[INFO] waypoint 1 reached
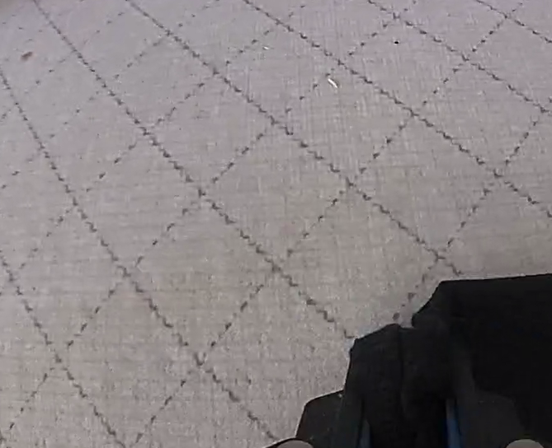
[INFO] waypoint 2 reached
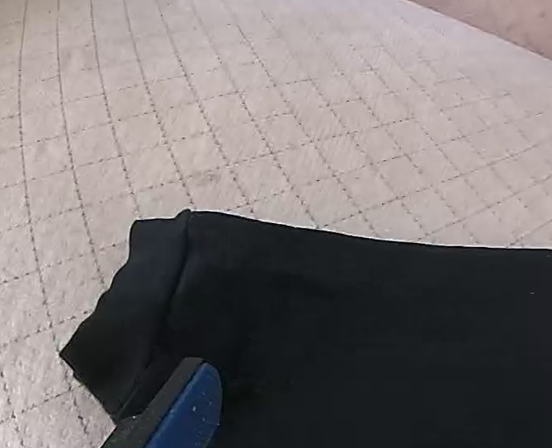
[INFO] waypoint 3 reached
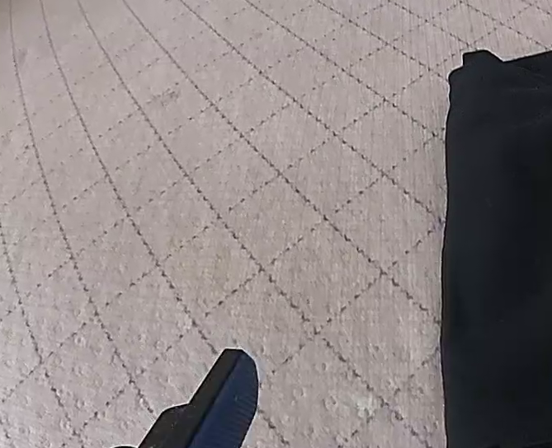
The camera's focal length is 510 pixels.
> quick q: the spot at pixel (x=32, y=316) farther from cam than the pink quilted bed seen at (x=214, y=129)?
no
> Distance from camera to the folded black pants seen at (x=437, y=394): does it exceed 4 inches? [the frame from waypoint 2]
yes
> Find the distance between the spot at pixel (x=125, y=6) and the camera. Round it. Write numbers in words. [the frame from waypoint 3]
fifteen inches
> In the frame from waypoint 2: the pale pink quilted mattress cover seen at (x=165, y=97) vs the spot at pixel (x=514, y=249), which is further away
the pale pink quilted mattress cover seen at (x=165, y=97)
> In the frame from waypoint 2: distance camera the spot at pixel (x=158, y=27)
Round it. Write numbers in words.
seventeen inches
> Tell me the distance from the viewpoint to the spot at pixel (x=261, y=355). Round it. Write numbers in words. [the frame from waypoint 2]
nine inches
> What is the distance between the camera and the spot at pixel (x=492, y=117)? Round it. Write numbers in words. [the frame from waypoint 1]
six inches
